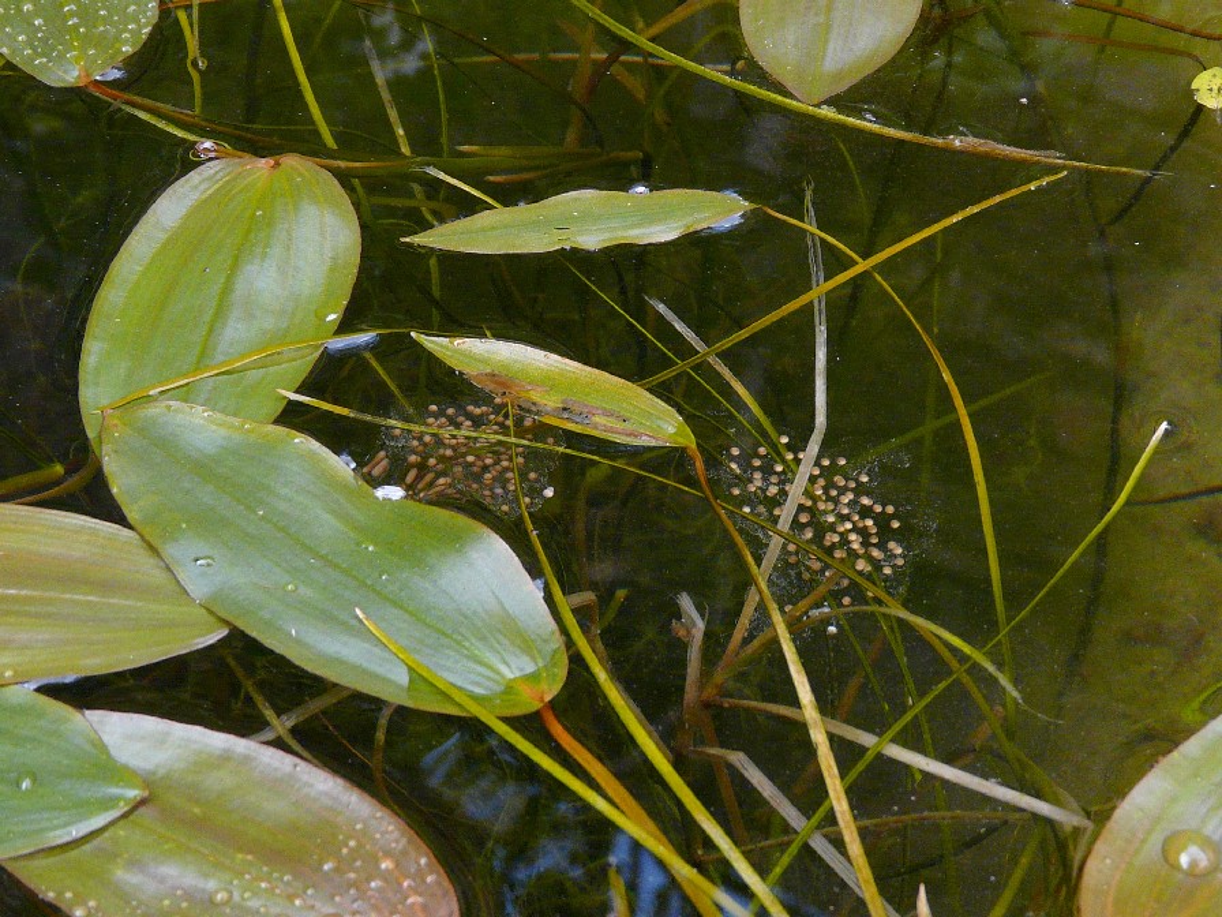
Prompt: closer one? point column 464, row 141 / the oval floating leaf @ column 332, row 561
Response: The oval floating leaf @ column 332, row 561

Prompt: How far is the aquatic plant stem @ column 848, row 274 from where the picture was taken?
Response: Approximately 26.6 centimetres

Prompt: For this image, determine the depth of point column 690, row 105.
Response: Approximately 29.9 centimetres

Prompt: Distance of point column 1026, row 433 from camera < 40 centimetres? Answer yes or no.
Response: Yes

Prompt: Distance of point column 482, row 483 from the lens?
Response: Approximately 25.1 centimetres

